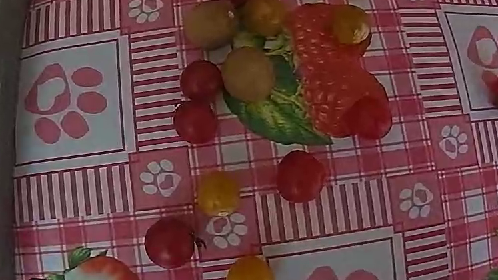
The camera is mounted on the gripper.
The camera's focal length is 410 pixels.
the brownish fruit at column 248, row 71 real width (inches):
0.9
